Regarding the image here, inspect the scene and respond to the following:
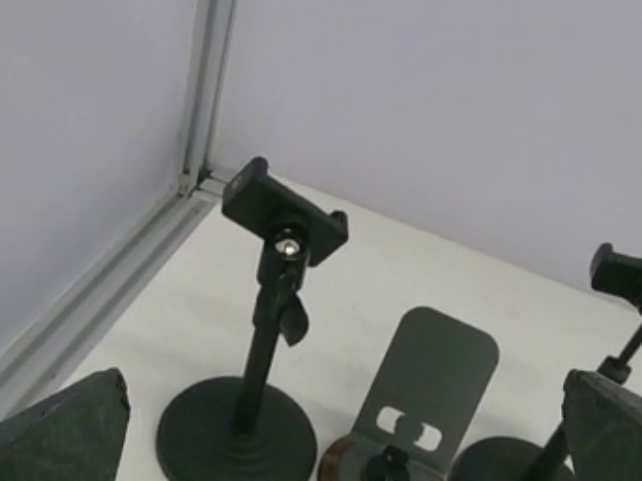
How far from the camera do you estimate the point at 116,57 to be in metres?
0.593

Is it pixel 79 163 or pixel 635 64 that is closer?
pixel 79 163

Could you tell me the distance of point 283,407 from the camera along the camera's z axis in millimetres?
530

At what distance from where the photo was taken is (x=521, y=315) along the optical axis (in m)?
0.719

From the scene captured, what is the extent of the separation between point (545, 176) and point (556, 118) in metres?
0.063

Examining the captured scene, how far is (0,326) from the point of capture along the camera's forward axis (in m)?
0.551

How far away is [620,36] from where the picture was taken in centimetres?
66.1

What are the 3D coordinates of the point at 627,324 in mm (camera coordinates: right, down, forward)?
(322, 88, 750)

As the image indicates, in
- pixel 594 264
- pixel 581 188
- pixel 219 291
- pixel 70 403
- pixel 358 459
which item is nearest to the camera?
pixel 70 403

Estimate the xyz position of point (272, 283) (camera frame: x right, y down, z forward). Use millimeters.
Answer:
(-27, 25, 421)

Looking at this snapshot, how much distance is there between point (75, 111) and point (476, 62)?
0.370 meters

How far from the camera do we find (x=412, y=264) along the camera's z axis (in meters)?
0.747

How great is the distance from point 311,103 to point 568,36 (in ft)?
0.859

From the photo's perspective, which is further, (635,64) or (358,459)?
(635,64)

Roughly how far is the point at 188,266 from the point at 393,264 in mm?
207

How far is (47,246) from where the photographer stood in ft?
1.927

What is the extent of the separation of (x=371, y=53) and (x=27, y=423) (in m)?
0.667

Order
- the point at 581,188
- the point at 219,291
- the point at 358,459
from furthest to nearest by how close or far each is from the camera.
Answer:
1. the point at 581,188
2. the point at 219,291
3. the point at 358,459

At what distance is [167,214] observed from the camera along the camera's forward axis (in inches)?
30.01

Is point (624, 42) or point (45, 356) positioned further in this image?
point (624, 42)

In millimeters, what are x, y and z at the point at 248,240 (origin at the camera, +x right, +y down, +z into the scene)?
(-70, 1, 717)

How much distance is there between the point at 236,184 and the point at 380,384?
0.518 feet

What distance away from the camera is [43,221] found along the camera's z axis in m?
0.568
